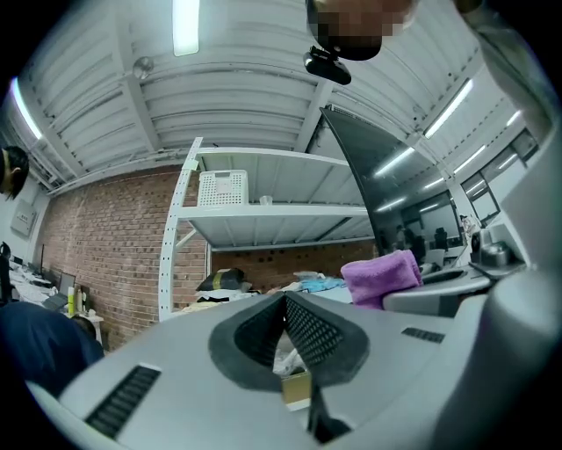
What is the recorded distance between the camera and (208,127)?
1241 mm

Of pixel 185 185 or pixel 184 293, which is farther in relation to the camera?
pixel 184 293

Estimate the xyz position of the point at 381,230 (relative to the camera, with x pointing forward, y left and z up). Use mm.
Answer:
(260, -232, -9)

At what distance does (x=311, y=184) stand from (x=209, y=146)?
1460mm

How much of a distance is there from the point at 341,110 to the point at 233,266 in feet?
6.09

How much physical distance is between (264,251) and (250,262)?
6.02 inches

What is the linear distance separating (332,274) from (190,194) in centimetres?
162.2

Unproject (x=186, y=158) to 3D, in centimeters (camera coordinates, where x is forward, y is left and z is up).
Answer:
(58.1, 50.3, 36.8)

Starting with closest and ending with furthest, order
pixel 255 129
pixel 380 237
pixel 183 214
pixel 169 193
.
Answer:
pixel 380 237 < pixel 183 214 < pixel 169 193 < pixel 255 129

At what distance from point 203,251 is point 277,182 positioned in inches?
33.07

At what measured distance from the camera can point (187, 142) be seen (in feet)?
4.44

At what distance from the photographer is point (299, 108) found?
1.18 m

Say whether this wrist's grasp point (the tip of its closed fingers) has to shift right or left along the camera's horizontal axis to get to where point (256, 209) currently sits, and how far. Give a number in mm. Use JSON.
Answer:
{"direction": "left", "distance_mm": 107}

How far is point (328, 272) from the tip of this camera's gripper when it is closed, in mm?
1278

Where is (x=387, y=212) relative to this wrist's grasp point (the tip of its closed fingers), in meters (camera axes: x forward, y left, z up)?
(0.168, -0.261, 0.090)

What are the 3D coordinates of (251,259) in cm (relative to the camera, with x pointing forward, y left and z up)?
(109.5, 24.3, -28.1)

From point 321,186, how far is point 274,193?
0.41 m

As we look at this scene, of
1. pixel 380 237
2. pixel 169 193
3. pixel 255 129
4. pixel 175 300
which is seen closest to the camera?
pixel 380 237

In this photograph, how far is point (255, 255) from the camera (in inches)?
44.11

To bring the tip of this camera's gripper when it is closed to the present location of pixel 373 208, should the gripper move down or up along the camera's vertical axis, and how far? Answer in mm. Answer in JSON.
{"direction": "up", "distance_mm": 96}

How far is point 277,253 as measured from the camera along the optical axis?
117.5cm

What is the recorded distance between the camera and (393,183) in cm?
31.7

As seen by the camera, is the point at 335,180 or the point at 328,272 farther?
the point at 328,272

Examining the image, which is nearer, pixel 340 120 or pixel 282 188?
pixel 340 120

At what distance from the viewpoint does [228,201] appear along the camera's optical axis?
1.821 ft

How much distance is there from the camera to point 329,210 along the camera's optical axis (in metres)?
0.65

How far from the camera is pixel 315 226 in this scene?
88.4 cm
